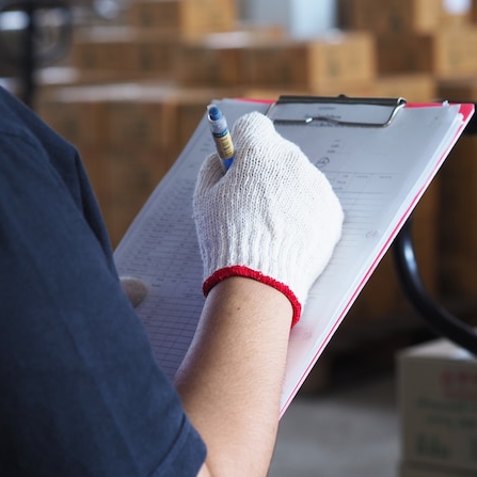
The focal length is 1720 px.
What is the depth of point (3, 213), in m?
0.959
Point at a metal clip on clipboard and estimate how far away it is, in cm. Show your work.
Position in the image: (335, 111)
Opposite edges: (267, 111), (404, 105)
Apparent size = √((404 − 267)² + (111 − 105)²) = 137 px
Physical size ≈ 10.3 cm
Distance = focal length × physical size / apparent size = 1720 × 10.3 / 137 = 129.3 cm
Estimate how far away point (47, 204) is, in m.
0.972
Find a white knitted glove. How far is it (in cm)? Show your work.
Position in the image: (265, 215)
Opposite edges: (239, 118), (295, 321)
Apparent size = √((295 − 239)² + (321 − 118)²) = 211 px
Physical size ≈ 13.8 cm
Distance = focal length × physical size / apparent size = 1720 × 13.8 / 211 = 112.5 cm
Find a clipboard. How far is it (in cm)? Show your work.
Position in the image: (354, 170)
Opposite edges: (137, 311), (473, 106)
Apparent size = √((473 − 137)² + (311 − 106)²) = 394 px
Physical size ≈ 28.1 cm
Distance = focal length × physical size / apparent size = 1720 × 28.1 / 394 = 122.7 cm
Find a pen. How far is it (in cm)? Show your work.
Position in the image: (221, 134)
Opposite edges: (212, 106), (228, 168)
Apparent size = √((228 − 212)² + (168 − 106)²) = 64 px
Physical size ≈ 4.2 cm
Distance = focal length × physical size / apparent size = 1720 × 4.2 / 64 = 112.9 cm
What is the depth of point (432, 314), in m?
1.570
